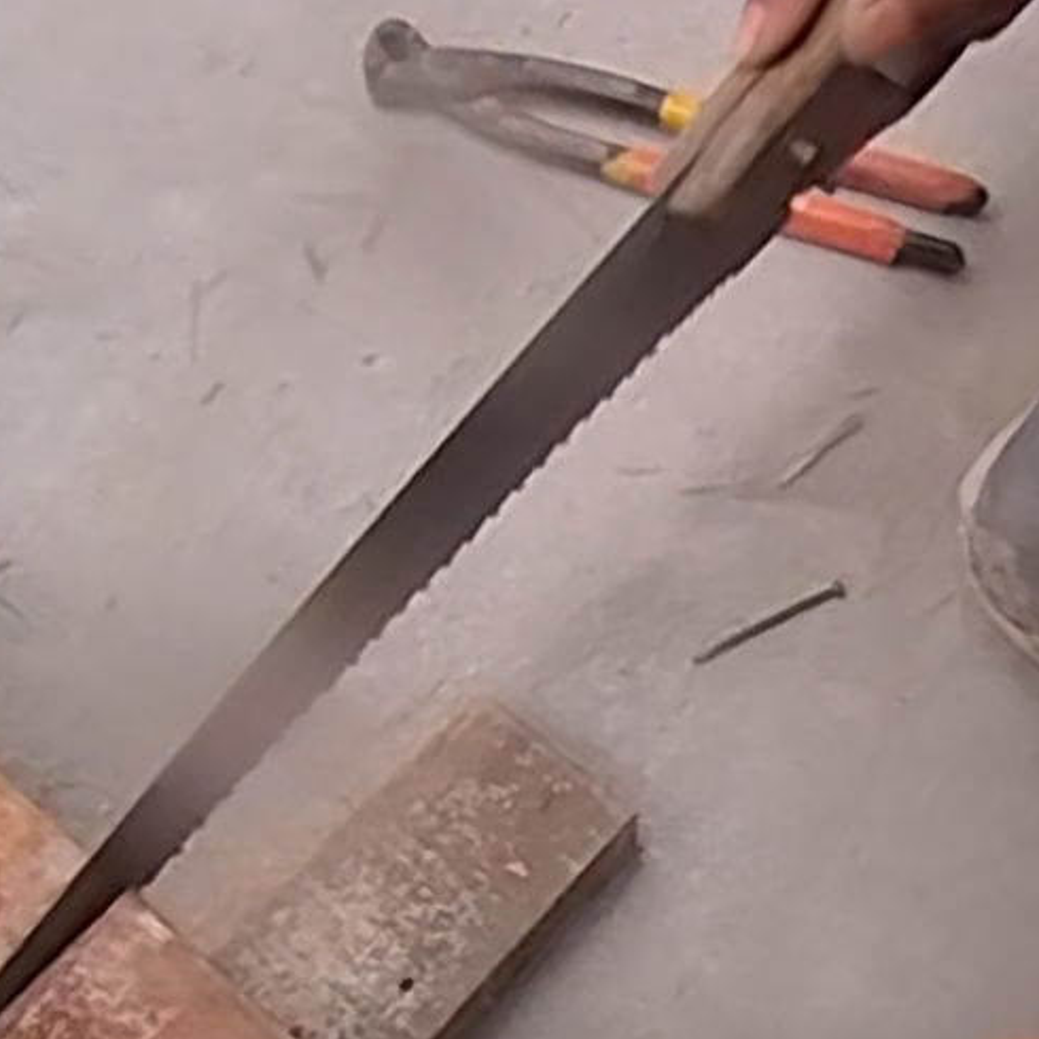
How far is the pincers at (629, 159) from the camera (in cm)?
53.6
